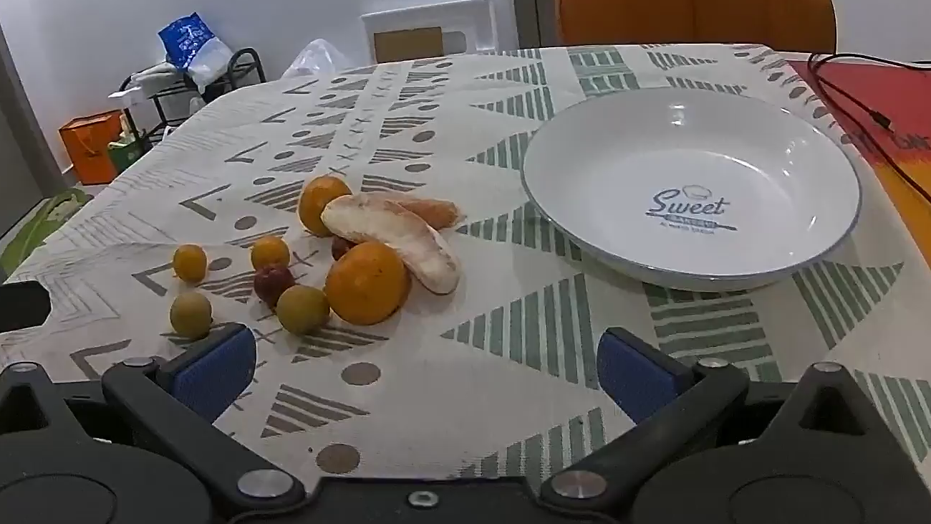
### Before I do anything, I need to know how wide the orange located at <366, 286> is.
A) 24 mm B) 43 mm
B

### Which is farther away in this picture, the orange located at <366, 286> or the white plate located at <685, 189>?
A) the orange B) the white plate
B

